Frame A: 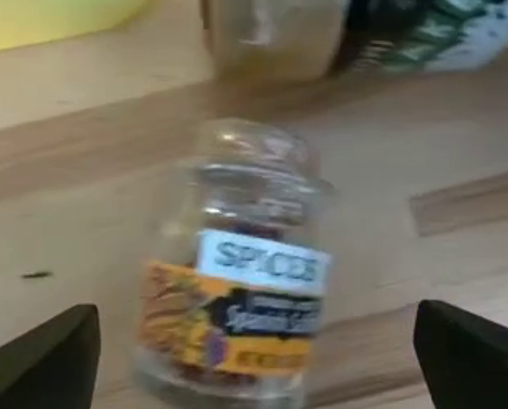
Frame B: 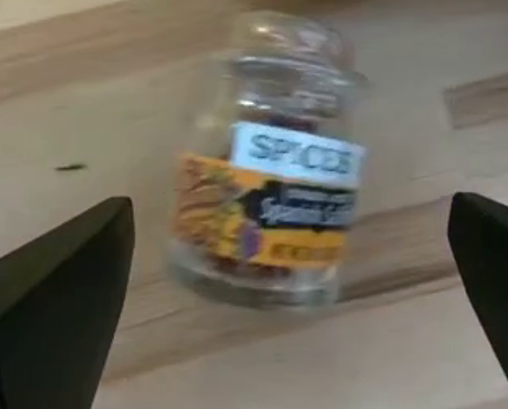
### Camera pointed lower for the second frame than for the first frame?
Yes.

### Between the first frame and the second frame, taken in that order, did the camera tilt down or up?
Down.

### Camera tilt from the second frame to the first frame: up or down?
Up.

